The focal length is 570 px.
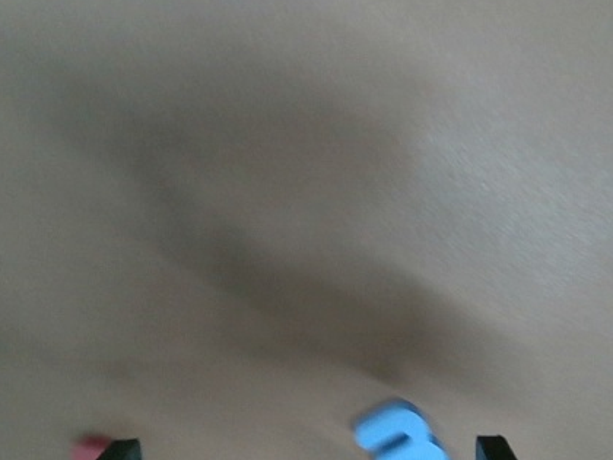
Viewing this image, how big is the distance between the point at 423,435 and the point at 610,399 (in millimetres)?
67

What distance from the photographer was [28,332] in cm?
20.1

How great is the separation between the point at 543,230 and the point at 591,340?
43 millimetres

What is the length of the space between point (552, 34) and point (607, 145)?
3.9cm

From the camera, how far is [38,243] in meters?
0.20

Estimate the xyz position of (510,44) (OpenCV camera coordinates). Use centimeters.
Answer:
(6.4, -5.8, 17.2)

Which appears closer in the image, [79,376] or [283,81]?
[283,81]

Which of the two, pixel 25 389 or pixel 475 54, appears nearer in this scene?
pixel 475 54

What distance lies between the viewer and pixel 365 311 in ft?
0.63

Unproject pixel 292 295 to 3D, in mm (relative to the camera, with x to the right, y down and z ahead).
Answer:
(-4, 22, 192)

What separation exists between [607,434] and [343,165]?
0.435 feet

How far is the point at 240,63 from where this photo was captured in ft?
0.59

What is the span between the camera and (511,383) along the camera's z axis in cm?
19.1

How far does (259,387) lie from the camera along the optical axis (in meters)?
0.20

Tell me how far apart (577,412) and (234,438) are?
12.2cm

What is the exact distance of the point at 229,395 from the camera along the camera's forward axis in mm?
200

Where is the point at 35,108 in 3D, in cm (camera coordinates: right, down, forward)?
(-8.7, -3.9, 18.8)

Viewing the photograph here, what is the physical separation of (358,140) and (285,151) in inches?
0.93

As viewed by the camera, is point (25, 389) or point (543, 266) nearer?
point (543, 266)

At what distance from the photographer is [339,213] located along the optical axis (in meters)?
0.19

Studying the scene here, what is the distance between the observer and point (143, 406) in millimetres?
203
